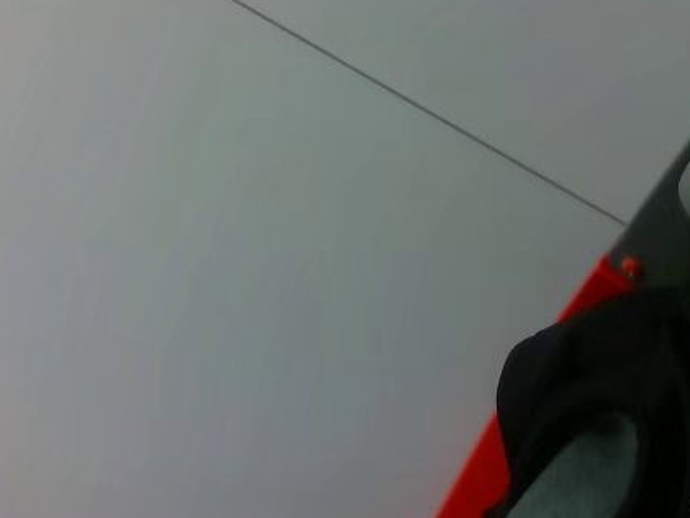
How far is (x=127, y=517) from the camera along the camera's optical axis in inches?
18.12

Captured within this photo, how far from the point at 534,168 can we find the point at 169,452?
0.815 feet

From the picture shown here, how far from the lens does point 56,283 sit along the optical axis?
1.632 feet

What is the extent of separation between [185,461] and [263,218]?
13.1 cm

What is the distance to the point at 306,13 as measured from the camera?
577mm

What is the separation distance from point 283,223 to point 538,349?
17.8cm

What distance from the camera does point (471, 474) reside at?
47.7cm

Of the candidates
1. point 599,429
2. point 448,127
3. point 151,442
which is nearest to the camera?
point 599,429

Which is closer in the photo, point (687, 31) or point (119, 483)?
point (119, 483)

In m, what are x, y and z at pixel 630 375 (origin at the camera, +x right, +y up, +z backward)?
(0.083, -0.034, -0.293)

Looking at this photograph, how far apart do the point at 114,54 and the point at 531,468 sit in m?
0.34

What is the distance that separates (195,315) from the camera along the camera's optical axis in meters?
0.50

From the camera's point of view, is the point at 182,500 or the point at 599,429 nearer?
the point at 599,429

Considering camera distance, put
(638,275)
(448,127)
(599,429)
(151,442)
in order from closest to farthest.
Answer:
1. (599,429)
2. (638,275)
3. (151,442)
4. (448,127)

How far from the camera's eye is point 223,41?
0.56 m

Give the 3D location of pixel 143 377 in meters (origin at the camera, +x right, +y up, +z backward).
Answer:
(-0.099, -0.058, -0.484)

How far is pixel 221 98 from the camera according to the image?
543mm

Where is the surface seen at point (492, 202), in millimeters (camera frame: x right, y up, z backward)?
(80, 31, -538)

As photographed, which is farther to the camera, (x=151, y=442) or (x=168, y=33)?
(x=168, y=33)

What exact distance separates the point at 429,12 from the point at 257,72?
114 mm

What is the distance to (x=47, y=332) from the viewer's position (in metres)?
0.49

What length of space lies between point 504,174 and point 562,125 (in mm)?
49

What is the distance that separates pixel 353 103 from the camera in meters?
0.55
